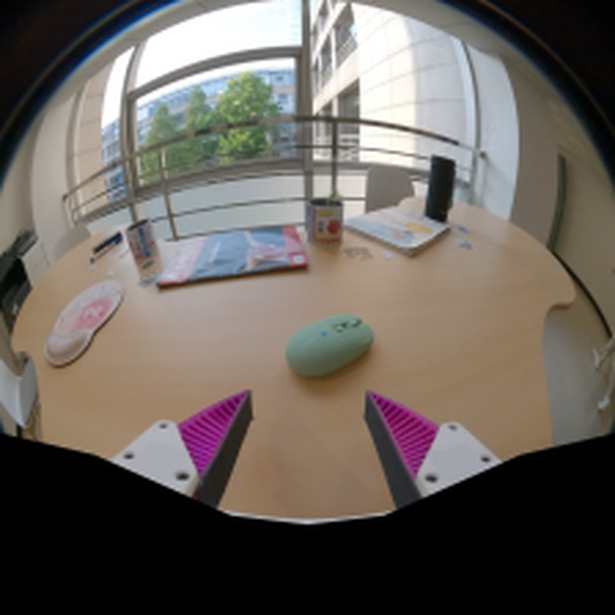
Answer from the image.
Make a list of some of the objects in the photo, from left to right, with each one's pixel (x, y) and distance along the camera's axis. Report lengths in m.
1. white printed can: [141, 240], 0.444 m
2. magazine: [237, 253], 0.440 m
3. green computer mouse: [325, 347], 0.232 m
4. white printed can: [325, 218], 0.434 m
5. white chair: [385, 185], 1.252 m
6. magazine: [407, 231], 0.513 m
7. black cylindrical speaker: [443, 171], 0.537 m

